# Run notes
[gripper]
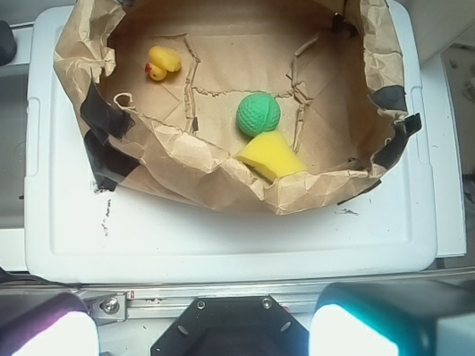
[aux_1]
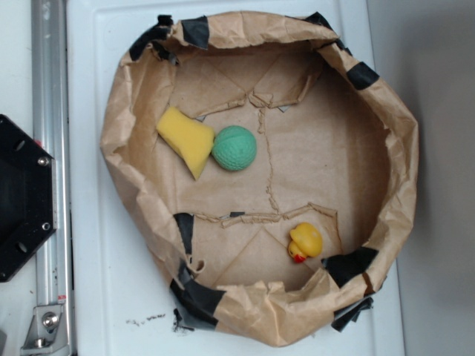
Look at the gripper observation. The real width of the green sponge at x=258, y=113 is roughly 0.04 meters.
